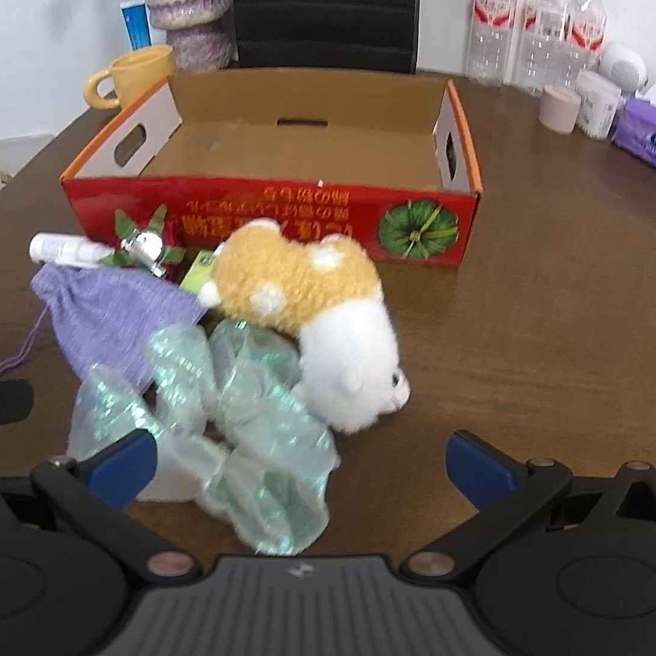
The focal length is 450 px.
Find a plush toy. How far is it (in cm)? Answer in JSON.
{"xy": [318, 292], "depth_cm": 25.0}
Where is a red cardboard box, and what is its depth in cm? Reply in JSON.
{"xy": [370, 157], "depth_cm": 43.2}
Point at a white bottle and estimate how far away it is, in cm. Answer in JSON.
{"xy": [493, 0], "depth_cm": 45.4}
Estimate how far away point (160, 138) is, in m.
0.461
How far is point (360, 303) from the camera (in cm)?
25.0
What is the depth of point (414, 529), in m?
0.217
